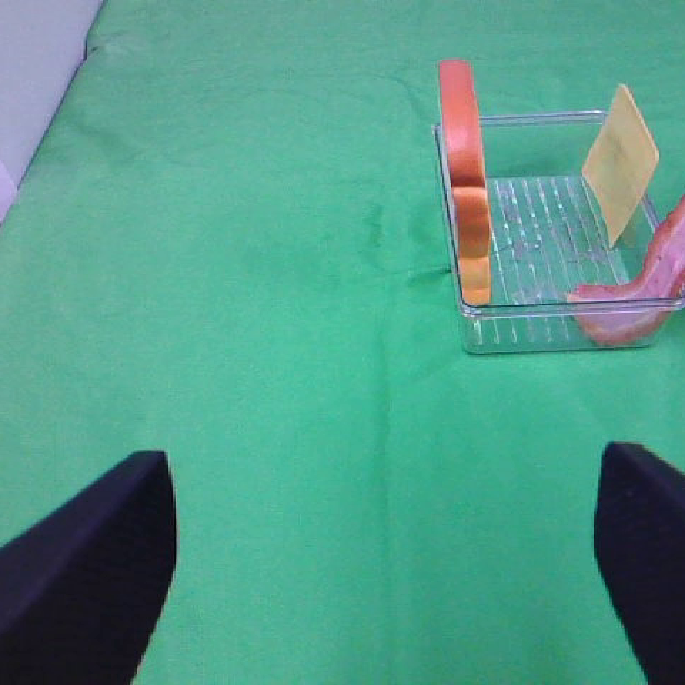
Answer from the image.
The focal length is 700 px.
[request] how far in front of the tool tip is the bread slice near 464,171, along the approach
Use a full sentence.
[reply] Along the tool axis, the bread slice near 464,171 sits beyond the tool tip by 11.4 inches.
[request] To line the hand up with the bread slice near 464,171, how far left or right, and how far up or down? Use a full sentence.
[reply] Lining the jaws up with the bread slice near 464,171 requires a translation of 2.0 inches to the right and 0.2 inches up.
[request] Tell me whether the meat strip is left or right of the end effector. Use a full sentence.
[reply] To grasp the meat strip, the jaws have to slide right.
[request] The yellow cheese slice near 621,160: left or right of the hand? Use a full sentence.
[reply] Compared with the jaws, the yellow cheese slice near 621,160 is off to the right.
